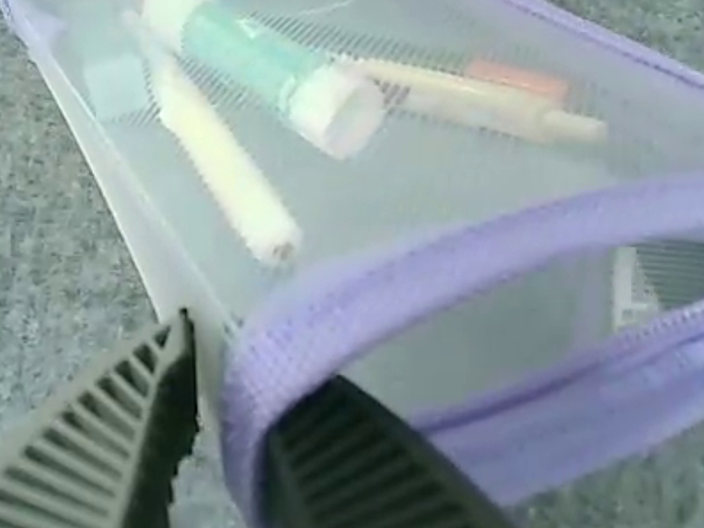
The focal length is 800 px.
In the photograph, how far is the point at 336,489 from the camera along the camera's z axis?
9.6cm

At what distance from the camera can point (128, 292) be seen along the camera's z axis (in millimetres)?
256

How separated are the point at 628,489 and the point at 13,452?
22.4cm

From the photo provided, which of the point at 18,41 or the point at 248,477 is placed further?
the point at 18,41

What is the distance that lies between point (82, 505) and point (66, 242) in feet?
0.60

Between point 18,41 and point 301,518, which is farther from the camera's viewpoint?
point 18,41

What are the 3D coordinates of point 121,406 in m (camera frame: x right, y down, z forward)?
(-0.030, 0.019, 0.105)

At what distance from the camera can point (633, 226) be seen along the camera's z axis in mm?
124

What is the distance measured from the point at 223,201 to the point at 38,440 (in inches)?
3.12

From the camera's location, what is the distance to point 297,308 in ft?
0.36

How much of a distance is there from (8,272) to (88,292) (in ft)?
0.09

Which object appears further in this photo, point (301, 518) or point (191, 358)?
point (191, 358)

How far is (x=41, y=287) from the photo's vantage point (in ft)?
0.83

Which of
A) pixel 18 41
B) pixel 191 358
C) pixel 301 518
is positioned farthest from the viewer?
pixel 18 41

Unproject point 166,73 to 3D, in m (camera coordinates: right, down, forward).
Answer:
(-0.049, -0.050, 0.204)

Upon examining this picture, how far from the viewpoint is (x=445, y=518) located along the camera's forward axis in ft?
0.30

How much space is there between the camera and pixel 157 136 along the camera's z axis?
0.604 feet

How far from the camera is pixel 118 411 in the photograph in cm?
10.2

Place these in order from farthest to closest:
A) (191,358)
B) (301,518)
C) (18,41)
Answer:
(18,41) → (191,358) → (301,518)

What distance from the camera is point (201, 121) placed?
0.613 ft

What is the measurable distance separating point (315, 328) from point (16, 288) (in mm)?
175

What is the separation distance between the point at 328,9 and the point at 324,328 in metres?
0.16

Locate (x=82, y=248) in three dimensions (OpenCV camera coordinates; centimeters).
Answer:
(-8.8, -0.5, 25.6)
